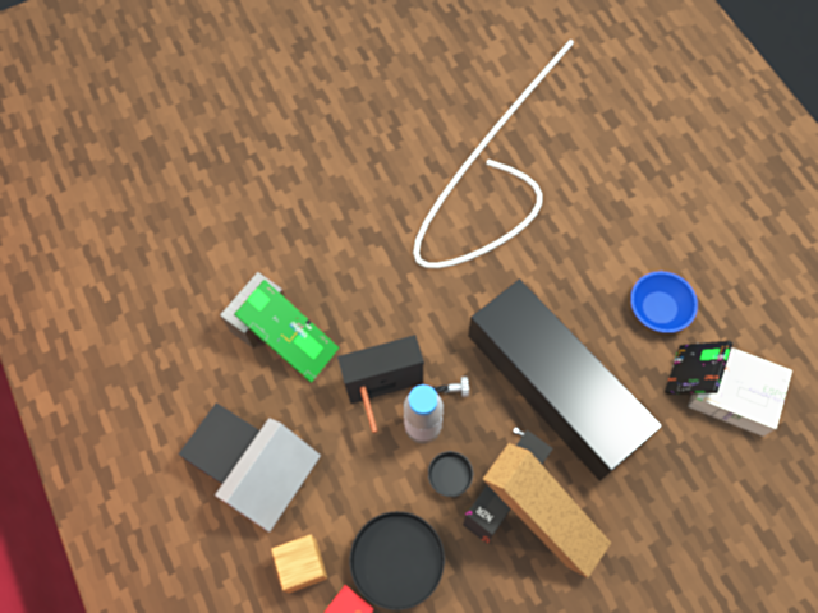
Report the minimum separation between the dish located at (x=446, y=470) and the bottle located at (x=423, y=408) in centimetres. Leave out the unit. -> 2
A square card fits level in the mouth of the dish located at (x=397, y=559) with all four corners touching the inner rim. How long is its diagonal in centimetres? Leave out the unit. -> 10
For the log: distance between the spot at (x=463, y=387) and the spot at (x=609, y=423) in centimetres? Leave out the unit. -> 17
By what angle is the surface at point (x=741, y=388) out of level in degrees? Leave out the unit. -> 0
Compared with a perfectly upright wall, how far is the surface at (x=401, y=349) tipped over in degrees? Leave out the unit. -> 90
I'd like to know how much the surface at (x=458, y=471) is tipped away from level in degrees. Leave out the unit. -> 0
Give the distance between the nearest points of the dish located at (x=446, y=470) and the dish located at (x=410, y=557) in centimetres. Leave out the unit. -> 3
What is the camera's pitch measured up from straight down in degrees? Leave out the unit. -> 22
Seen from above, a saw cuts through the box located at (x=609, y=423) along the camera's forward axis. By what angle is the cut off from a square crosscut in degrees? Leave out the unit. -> 51
